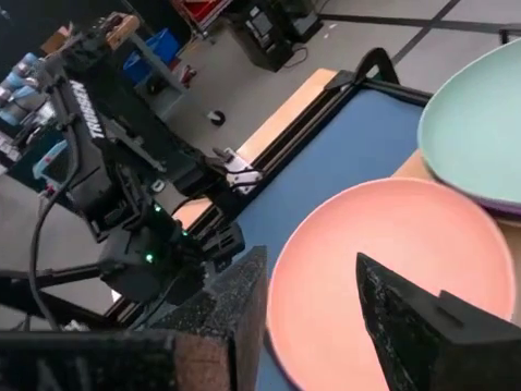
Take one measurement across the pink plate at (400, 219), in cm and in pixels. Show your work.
Real span ≈ 19.9 cm
Edges: (272, 343), (489, 219)
Span in pixels = √((489 - 272)² + (343 - 219)²) = 250 px
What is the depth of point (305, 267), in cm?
35.4
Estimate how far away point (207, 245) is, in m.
0.536
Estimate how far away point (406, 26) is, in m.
2.212
